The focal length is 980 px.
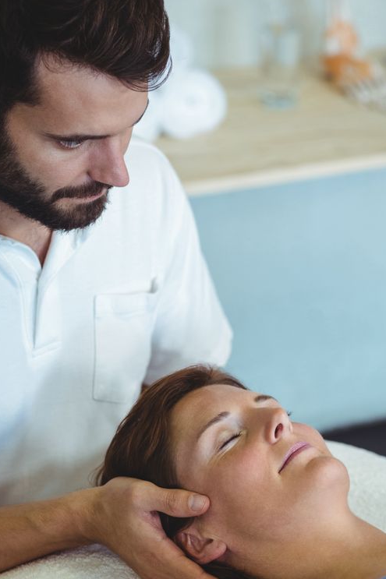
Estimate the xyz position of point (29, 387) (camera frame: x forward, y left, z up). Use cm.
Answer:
(155, 26, -16)

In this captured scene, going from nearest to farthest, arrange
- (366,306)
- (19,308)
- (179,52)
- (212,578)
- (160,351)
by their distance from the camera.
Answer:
(212,578), (19,308), (160,351), (179,52), (366,306)

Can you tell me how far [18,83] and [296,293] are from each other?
1.51m

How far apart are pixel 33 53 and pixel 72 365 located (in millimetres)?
535

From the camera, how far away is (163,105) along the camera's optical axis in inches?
88.3

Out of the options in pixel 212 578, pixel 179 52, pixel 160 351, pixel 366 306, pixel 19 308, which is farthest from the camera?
pixel 366 306

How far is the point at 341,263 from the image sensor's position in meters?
2.70

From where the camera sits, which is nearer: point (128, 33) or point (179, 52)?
point (128, 33)

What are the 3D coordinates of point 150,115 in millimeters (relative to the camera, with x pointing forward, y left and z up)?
(2240, 95, 391)

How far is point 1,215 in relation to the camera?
4.82 feet

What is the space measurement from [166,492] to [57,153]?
1.61 feet

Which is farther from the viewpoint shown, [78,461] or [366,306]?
[366,306]

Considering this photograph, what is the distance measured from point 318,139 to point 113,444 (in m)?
1.01

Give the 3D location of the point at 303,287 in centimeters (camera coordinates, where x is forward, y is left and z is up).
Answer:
(270, -30, 1)

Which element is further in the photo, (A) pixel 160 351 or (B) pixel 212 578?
(A) pixel 160 351

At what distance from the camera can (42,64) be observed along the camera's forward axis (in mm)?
1301

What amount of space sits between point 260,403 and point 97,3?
0.59 metres

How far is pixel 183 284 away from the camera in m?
1.77

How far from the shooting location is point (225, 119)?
2.34 metres

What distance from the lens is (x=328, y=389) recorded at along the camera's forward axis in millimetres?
2886

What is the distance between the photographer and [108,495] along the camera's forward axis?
1.31m

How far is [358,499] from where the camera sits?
62.1 inches

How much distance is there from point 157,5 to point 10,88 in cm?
24
